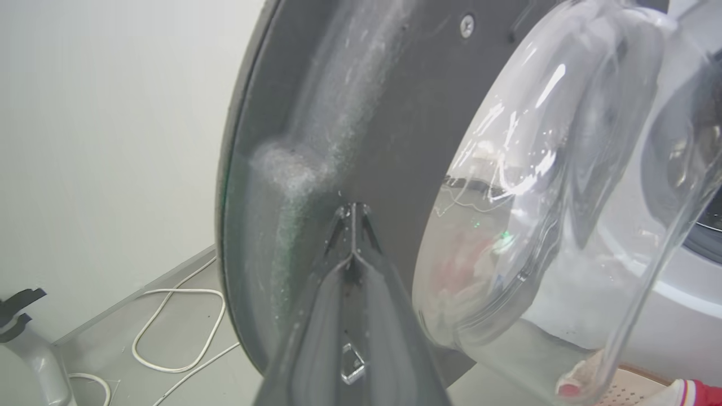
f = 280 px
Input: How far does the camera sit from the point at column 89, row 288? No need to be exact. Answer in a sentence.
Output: From the viewpoint of this photo, the point at column 89, row 288 is 698mm away.
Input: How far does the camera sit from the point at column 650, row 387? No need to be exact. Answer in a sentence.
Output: From the viewpoint of this photo, the point at column 650, row 387 is 392mm away.
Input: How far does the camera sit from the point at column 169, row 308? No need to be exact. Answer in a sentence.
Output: From the viewpoint of this photo, the point at column 169, row 308 is 768mm away.
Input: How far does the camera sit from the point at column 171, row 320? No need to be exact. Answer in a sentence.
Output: From the viewpoint of this photo, the point at column 171, row 320 is 732mm away.
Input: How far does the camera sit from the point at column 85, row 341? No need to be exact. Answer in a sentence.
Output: From the viewpoint of this photo, the point at column 85, row 341 is 698mm away.
